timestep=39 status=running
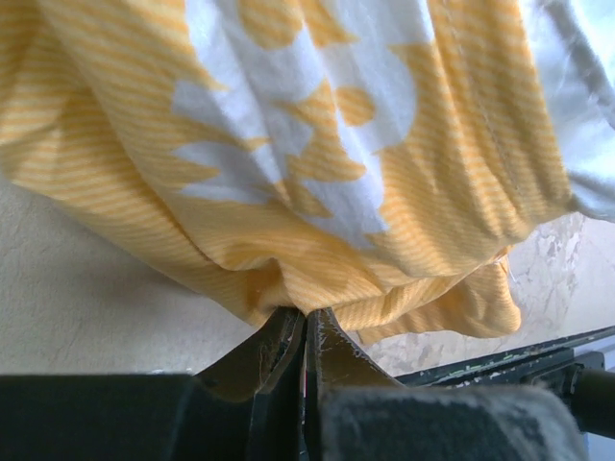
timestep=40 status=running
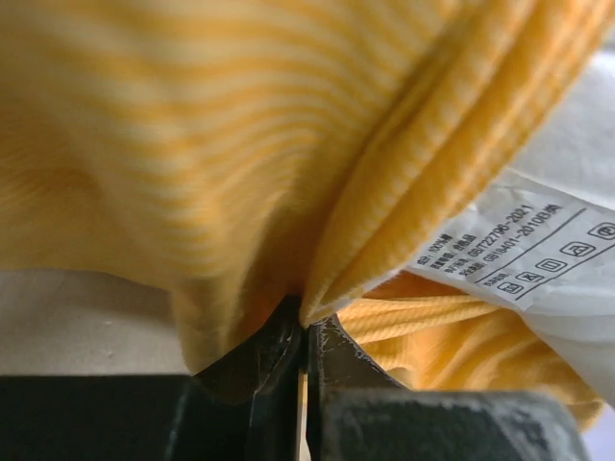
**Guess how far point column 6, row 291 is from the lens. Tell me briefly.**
Estimated at 13.3 centimeters.

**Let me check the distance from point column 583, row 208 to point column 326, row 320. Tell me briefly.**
About 7.1 centimeters apart.

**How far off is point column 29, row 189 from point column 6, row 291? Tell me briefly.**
Straight line: 5.1 centimeters.

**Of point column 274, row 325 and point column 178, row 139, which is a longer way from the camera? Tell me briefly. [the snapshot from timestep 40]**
point column 274, row 325

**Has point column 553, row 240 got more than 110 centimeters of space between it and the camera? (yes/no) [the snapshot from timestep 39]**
No.

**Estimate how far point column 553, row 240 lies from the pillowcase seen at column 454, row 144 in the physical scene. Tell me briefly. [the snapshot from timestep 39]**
Straight line: 42.0 centimeters.

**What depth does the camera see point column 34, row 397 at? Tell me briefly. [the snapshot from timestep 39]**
3.3 centimeters or so.

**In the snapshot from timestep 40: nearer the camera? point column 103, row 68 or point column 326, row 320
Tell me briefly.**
Point column 103, row 68, by the look of it.

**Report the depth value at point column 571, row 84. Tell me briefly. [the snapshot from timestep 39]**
8.9 centimeters, roughly.

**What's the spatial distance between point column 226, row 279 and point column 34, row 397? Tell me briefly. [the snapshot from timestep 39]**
approx 10.2 centimeters

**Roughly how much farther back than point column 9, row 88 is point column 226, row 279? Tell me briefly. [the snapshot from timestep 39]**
Roughly 3.6 centimeters.

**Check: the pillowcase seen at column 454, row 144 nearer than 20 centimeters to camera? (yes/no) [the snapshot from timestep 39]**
Yes.

